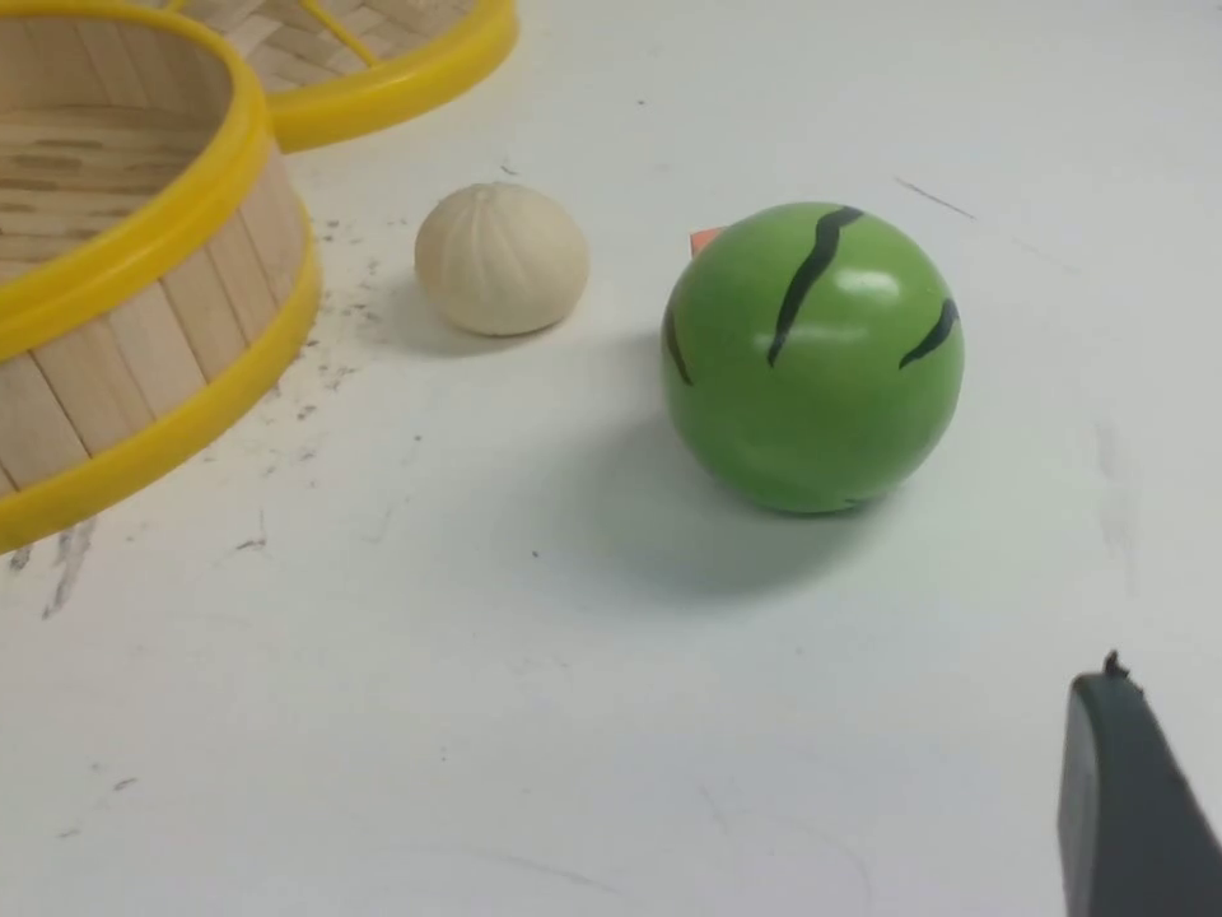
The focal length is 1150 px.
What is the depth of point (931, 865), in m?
0.232
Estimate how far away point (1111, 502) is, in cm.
30.4
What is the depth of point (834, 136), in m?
0.456
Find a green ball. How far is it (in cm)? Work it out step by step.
Position in the image: (810, 335)
Opposite edges: (812, 203), (812, 512)
Size in pixels = 512 − 203 = 309 px
Physical size ≈ 7.4 cm
Distance = focal length × physical size / size in pixels = 1150 × 7.4 / 309 = 27.5 cm
